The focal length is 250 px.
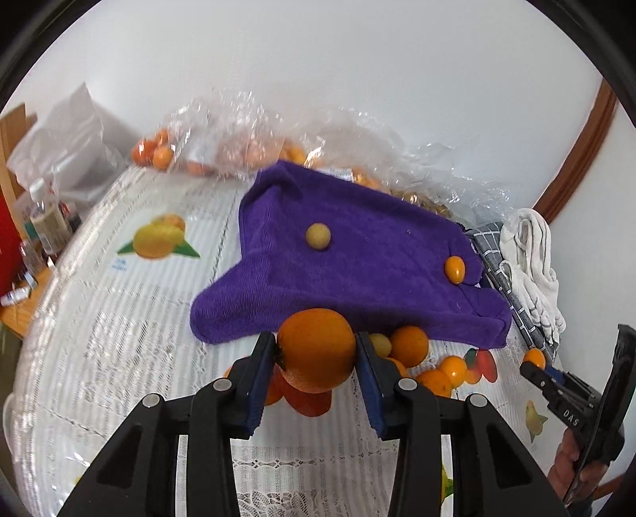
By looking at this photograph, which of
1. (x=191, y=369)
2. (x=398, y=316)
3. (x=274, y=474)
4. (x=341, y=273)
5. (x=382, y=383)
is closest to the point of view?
(x=382, y=383)

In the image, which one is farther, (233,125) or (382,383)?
(233,125)

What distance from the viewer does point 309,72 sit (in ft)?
0.96

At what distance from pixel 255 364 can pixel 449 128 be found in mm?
514

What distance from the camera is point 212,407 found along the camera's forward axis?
61 millimetres

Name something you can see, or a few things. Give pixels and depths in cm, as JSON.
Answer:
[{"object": "small yellow-green fruit", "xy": [318, 236], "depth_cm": 24.6}, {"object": "purple towel", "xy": [357, 274], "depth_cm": 25.8}, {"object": "orange fruit", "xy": [315, 350], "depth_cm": 9.9}, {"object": "small orange kumquat", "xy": [455, 269], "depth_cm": 30.3}]

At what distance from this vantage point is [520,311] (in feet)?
1.03

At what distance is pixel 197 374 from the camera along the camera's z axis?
14.9cm

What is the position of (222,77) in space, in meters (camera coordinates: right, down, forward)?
(-0.152, -0.329, 0.283)

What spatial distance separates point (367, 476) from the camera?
0.442ft

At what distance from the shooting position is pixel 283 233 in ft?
0.77

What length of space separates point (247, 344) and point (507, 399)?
330 millimetres

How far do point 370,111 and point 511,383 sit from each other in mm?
490

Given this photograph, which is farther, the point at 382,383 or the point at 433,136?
the point at 433,136

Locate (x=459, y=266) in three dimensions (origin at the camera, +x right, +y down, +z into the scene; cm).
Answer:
(20.6, -1.4, 30.2)

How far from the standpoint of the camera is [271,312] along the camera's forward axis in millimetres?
176

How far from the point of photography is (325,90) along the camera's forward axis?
32.0 centimetres

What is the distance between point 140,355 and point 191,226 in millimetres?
141
